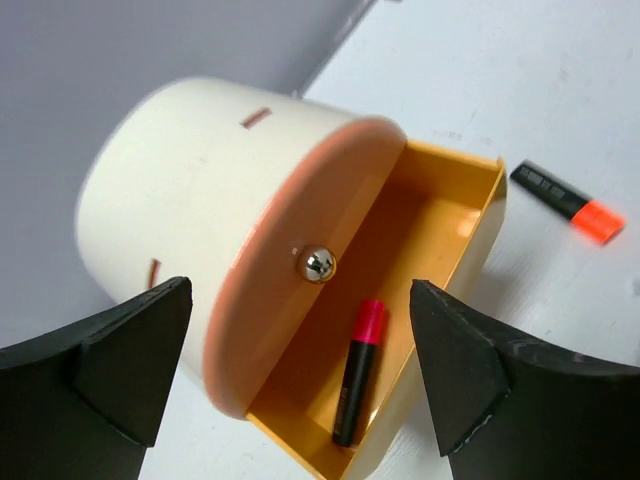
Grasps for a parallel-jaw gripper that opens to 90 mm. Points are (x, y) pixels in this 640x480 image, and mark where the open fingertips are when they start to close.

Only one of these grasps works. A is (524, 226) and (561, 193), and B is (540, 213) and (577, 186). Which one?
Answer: B

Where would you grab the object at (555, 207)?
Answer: [[542, 217], [579, 184]]

